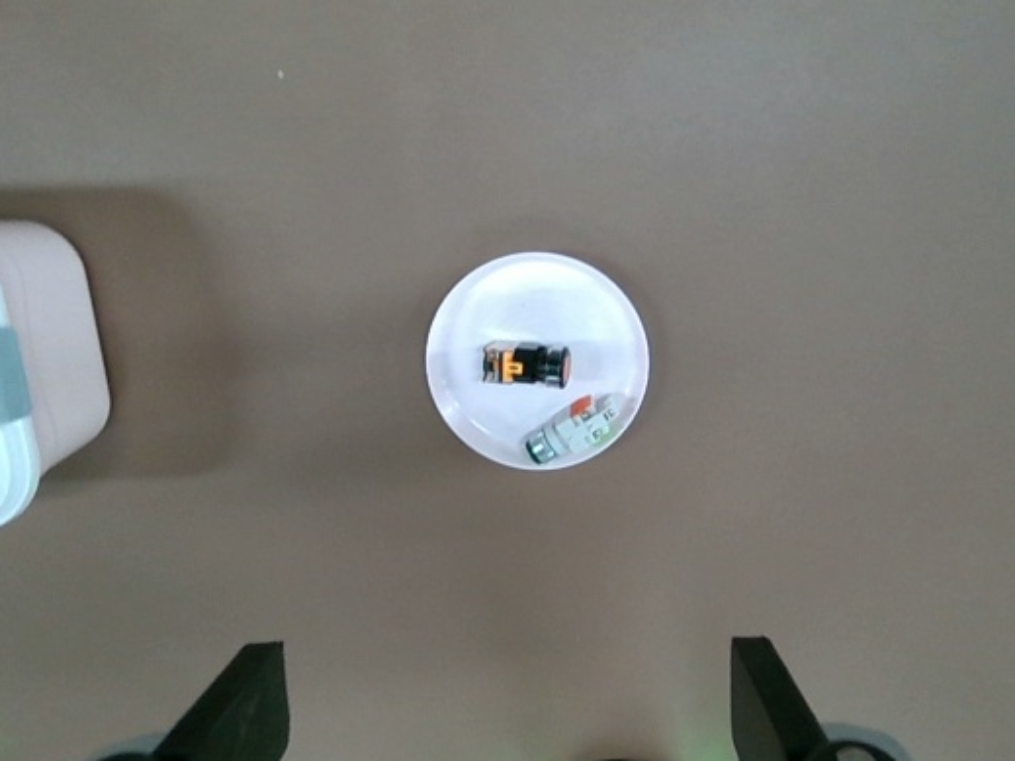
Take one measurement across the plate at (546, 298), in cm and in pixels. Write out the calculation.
Real size ≈ 18.5 cm
Edges: (427, 360), (648, 360)
Apparent size = 648 − 427 = 221 px
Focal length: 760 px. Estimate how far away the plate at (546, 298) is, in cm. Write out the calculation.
Distance = focal length × real size / apparent size = 760 × 18.5 / 221 = 63.6 cm
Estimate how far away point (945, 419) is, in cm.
63.7
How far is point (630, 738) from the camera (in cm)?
73.4
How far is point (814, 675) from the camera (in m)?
0.705
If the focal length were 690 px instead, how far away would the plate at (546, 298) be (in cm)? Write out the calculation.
Distance = focal length × real size / apparent size = 690 × 18.5 / 221 = 57.8 cm
